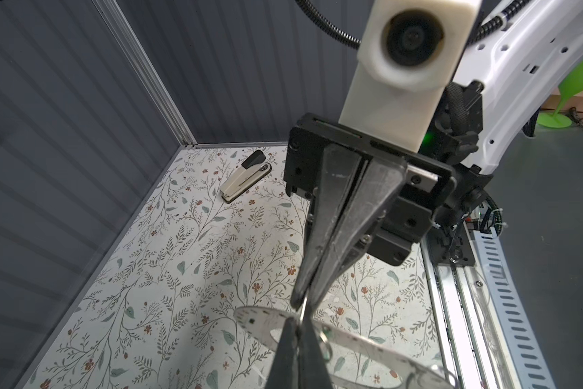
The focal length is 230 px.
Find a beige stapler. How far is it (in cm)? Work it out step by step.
Position in the image: (254, 169)
Edge pixels: (221, 195), (265, 159)
Apparent size = √((265 - 221)² + (195 - 159)²) = 57 px
Actual size ≈ 14.5 cm
Depth = focal length · actual size / apparent size = 230 · 14.5 / 57 = 58.5 cm
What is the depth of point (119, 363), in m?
0.408
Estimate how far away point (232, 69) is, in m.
0.639
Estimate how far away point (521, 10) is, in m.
0.216
